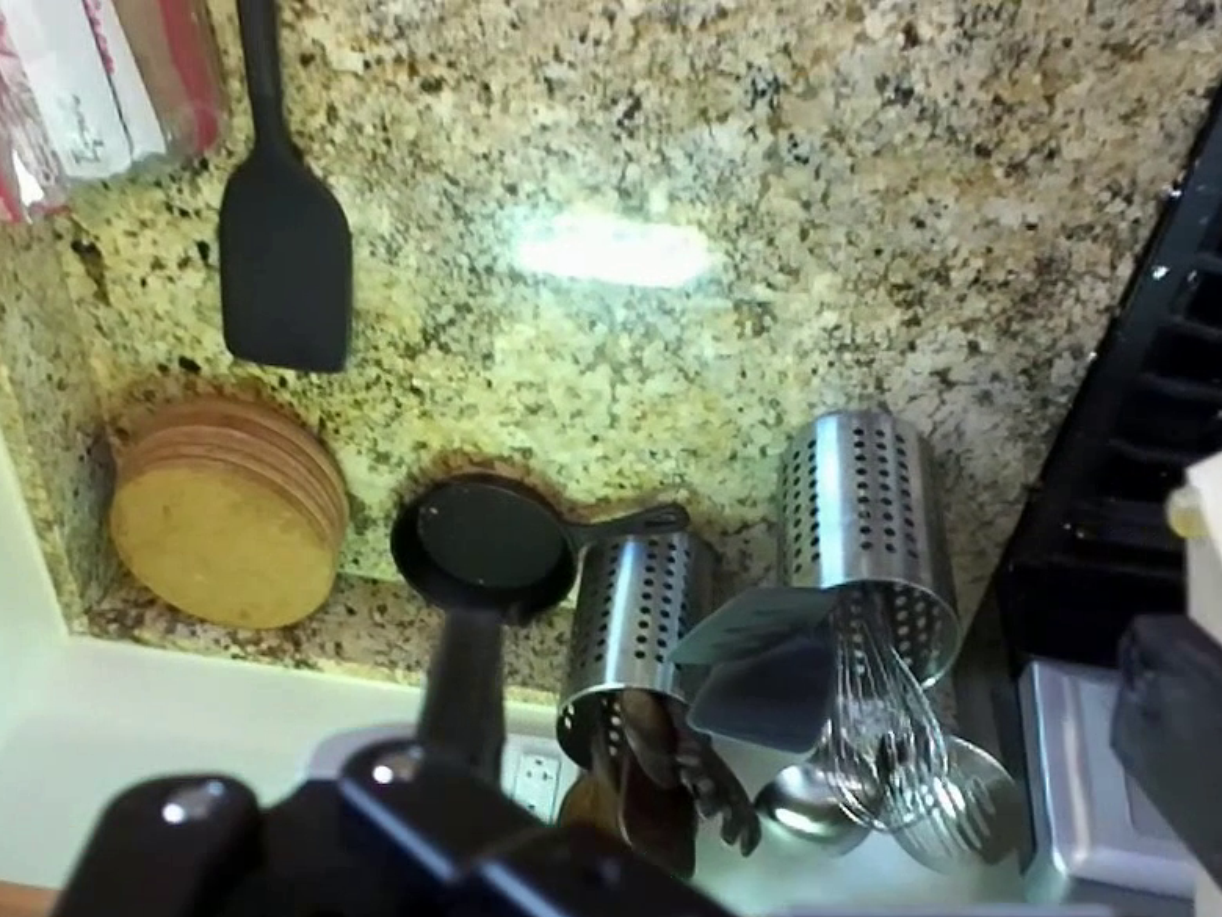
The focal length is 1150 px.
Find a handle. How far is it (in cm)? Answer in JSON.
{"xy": [661, 519], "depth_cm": 93.3}
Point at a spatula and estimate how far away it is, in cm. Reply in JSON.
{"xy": [285, 232], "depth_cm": 79.4}
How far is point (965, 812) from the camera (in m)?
0.763
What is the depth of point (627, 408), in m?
0.876
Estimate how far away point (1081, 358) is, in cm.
80.3
